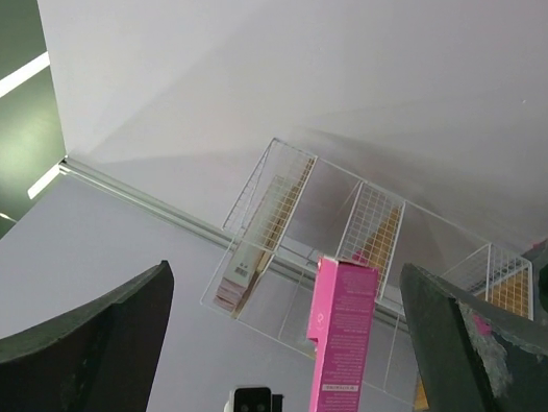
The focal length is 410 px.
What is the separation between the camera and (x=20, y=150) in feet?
7.995

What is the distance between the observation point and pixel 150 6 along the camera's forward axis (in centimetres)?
62.8

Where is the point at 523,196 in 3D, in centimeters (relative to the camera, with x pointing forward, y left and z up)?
(61.7, -39.1, 1.5)

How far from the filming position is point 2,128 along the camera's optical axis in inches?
89.55

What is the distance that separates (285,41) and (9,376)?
585 millimetres

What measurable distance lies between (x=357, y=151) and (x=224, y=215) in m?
0.390

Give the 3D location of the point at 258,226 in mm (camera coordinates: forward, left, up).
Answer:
(630, 22, -32)

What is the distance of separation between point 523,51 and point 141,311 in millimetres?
538

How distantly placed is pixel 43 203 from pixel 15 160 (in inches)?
71.10

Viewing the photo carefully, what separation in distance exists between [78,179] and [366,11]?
783 mm

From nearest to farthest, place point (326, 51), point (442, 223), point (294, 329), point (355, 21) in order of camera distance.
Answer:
point (355, 21)
point (326, 51)
point (442, 223)
point (294, 329)

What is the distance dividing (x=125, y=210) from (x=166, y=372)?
0.395m

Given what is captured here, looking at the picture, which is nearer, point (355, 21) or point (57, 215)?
point (355, 21)

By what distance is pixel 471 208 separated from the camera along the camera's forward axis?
26.38 inches

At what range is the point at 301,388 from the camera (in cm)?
83.9

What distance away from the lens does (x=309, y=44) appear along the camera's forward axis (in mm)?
575

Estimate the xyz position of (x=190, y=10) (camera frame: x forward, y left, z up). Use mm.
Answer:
(607, 122, 285)

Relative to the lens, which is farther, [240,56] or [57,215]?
[57,215]

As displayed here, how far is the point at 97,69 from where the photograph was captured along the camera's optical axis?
76.3cm

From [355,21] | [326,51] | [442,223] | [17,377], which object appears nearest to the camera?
[17,377]

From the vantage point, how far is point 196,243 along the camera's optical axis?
98.0 cm

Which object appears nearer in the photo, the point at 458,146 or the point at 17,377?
the point at 17,377

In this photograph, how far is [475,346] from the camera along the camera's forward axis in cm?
8.9
